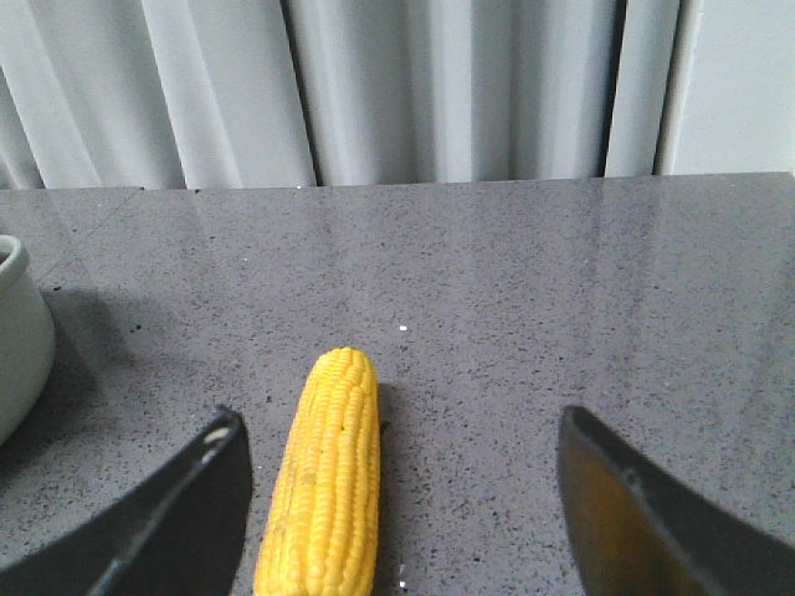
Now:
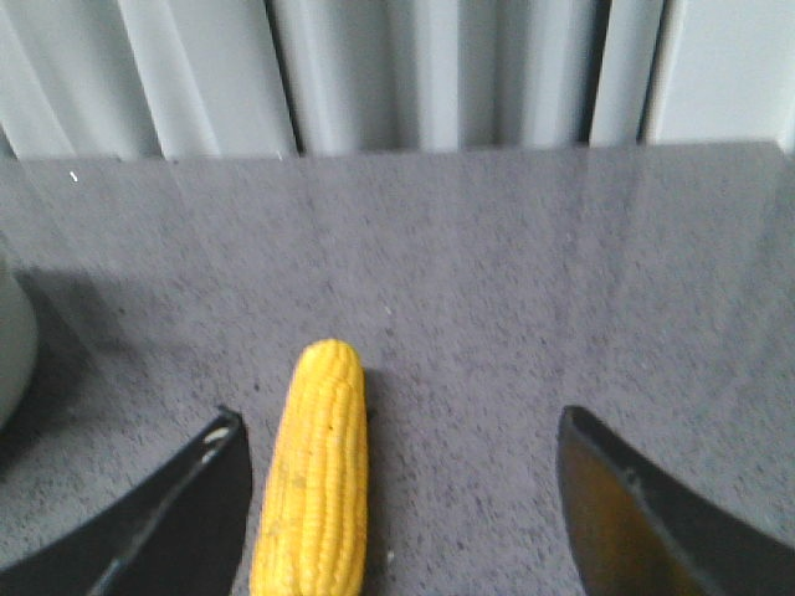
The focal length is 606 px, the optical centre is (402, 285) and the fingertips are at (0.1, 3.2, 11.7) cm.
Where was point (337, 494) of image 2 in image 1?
[347, 492]
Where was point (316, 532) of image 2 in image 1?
[324, 527]
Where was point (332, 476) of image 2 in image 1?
[342, 473]
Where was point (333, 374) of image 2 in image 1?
[346, 378]
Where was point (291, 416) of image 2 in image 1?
[302, 418]
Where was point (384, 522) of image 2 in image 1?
[396, 532]
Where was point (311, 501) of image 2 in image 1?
[320, 496]
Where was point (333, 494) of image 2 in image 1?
[343, 492]
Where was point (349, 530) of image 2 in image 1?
[359, 529]
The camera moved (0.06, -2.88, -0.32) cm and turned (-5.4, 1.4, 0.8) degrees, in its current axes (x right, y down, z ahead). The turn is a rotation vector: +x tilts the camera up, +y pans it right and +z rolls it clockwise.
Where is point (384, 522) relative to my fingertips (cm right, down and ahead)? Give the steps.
In image 1: (396, 532)
Lens distortion: small
Corrected for the turn = (396, 532) rotated by (5.4, -1.4, -0.8) degrees = (385, 468)
Disparity in y = 468 - 522 = -54 px
Pixels from centre = 468 - 285 = 183 px
Depth = (focal length × move down - pixels from centre × move ahead) / disparity = (606 × (-2.88) - 183 × (-0.32)) / (-54) = (-1745.28 - (-58.56)) / (-54) = -1686.72 / (-54) = 31.2 cm
Right of the camera = (x - centre x) × depth / focal length = (384 - 402) × 31.2 / 606 = -0.9 cm
Down from the camera = (y - centre y) × depth / focal length = (522 - 285) × 31.2 / 606 = 12.2 cm
Offset = (right, down, depth) - fingertips = (-0.9, 12.2, 31.2) - (0.1, 3.2, 11.7) = (-1.0, 9.0, 19.5) cm
Between the fingers? no
